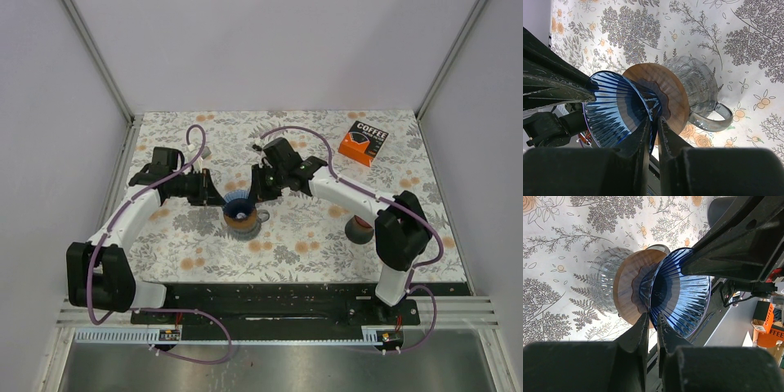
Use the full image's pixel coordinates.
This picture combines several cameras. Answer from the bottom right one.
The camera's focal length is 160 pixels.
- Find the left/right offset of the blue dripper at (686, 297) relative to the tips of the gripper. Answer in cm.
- right: 4.2 centimeters
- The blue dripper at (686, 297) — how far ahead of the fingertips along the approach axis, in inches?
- roughly 1.8 inches
